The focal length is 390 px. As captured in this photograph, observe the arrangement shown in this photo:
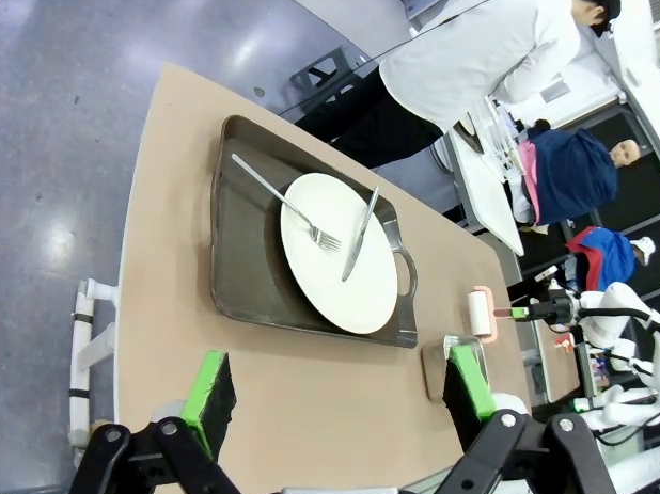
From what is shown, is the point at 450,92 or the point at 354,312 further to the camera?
the point at 450,92

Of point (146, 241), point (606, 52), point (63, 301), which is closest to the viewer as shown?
point (146, 241)

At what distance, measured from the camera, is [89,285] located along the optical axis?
975mm

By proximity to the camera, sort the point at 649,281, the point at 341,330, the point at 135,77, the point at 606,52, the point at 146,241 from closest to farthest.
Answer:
the point at 146,241 → the point at 341,330 → the point at 135,77 → the point at 649,281 → the point at 606,52

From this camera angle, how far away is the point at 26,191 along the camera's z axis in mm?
941

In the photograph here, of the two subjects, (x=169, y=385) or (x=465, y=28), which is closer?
(x=169, y=385)

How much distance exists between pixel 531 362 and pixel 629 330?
241.7 centimetres

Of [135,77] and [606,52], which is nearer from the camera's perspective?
[135,77]

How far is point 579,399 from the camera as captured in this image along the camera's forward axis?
2114 millimetres

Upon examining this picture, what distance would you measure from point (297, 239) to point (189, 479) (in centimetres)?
45.1

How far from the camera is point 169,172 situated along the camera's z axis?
0.422 m

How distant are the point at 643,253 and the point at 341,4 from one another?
3.428m

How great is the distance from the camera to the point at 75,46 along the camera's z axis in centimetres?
119.5

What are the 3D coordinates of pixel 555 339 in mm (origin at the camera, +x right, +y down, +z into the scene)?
(1354, 555, 2012)

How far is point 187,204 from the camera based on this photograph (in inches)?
16.83

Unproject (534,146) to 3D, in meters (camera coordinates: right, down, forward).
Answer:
(1.227, -0.607, 2.059)

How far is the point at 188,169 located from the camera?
44.6 cm

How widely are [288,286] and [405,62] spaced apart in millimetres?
910

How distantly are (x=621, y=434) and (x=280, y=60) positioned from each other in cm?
301.4

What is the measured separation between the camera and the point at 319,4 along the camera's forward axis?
291.2 cm

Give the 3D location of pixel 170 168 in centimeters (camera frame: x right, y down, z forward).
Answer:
(-18.8, -9.4, 42.6)

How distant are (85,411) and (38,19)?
1.508m

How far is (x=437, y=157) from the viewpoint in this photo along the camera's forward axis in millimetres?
3967
